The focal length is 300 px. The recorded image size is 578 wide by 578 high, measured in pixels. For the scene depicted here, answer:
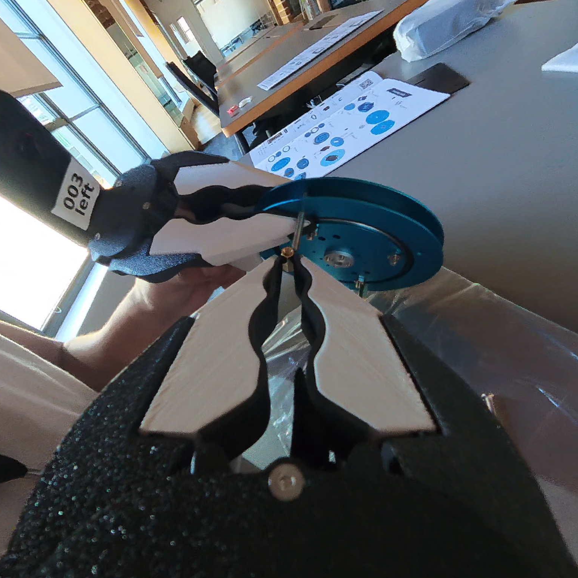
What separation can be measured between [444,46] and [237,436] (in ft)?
2.218

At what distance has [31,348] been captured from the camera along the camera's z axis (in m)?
0.332

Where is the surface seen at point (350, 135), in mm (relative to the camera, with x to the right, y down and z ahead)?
(95, -240, 473)

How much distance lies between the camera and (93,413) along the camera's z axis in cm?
6.7

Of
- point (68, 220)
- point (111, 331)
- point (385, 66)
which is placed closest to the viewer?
point (68, 220)

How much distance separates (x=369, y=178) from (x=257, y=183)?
0.244m

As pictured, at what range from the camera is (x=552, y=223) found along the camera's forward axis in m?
0.213

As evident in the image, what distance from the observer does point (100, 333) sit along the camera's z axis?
0.328 meters

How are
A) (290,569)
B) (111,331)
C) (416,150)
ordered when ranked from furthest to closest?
(416,150) → (111,331) → (290,569)

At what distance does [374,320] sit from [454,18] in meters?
0.634

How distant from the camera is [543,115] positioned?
289 millimetres

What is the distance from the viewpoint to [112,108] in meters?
3.990

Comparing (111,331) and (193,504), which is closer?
(193,504)

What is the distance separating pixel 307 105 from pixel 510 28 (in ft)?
2.997

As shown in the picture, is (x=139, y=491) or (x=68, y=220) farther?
(x=68, y=220)

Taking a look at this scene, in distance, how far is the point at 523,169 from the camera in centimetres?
25.9

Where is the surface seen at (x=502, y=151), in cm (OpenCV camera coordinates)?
(20.2, -13.0, 28.6)

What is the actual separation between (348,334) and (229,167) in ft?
0.469

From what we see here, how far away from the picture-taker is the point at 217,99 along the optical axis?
60.29 inches

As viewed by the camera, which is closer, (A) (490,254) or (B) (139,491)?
(B) (139,491)

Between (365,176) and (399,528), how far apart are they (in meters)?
0.386

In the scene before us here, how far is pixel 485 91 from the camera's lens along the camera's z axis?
36.6 centimetres

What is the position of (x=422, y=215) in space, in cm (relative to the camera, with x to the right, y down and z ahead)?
(6.7, -3.7, 15.2)
